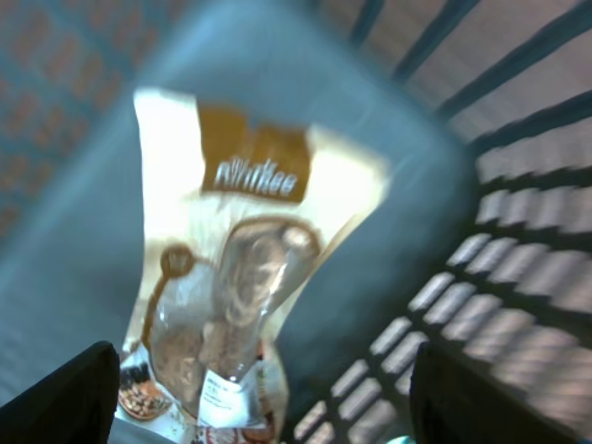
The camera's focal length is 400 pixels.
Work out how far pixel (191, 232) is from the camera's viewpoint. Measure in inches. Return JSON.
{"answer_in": 10.4}
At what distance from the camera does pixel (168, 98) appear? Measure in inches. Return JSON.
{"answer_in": 10.4}
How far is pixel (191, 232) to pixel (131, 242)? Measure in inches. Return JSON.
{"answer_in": 1.9}
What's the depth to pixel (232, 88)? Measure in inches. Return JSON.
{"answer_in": 10.5}
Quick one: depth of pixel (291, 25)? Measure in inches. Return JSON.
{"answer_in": 10.2}
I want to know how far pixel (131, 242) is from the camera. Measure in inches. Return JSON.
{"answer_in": 10.8}
